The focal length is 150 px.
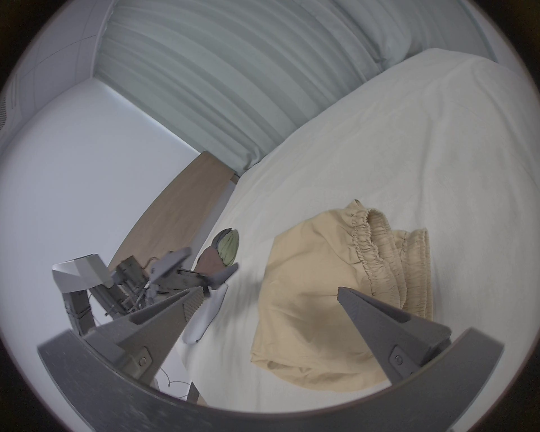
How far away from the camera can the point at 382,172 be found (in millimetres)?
234

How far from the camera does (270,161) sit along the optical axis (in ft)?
3.203

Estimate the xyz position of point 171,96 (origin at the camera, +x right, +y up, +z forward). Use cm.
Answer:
(-86.0, 106.0, 90.6)

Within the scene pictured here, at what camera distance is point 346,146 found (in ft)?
1.267

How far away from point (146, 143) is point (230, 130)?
80.4 centimetres

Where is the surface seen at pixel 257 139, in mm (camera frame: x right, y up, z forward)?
(-102, 669, 1175)

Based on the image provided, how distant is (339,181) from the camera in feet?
1.072

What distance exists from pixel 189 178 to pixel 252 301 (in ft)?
3.831

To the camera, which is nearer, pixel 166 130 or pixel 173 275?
pixel 173 275

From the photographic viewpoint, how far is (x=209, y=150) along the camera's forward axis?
1278mm

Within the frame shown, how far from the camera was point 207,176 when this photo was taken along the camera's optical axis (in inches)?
49.38

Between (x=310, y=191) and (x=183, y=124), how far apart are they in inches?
54.97

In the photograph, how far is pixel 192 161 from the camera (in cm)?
120.3

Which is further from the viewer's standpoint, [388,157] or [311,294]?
[388,157]

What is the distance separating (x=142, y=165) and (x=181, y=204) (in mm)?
515

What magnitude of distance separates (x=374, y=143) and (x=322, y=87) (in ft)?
2.656

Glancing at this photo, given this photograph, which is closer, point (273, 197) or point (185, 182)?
point (273, 197)

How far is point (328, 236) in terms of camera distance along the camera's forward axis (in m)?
0.211

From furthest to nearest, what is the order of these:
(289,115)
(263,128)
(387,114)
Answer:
(263,128) → (289,115) → (387,114)

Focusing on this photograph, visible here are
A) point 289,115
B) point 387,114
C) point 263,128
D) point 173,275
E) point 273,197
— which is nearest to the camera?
point 173,275

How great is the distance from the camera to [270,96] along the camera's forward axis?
2.881 ft

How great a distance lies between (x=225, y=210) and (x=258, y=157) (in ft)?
1.953

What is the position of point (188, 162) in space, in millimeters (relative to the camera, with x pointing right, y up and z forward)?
(-775, 517, 1236)
